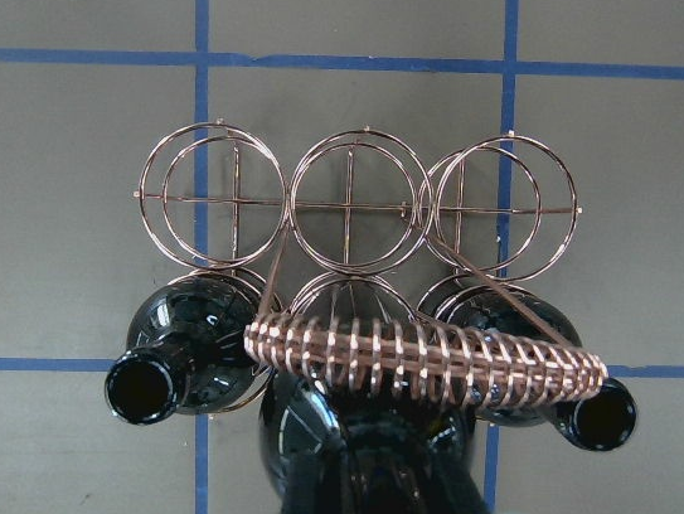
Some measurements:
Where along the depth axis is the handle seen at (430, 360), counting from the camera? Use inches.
5.8 in
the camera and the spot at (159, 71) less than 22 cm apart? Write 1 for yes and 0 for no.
0
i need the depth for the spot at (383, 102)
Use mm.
452 mm
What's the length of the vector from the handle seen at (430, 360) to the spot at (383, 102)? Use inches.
13.3 in
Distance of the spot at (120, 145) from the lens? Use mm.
447 mm
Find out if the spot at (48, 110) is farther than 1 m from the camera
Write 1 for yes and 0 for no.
0
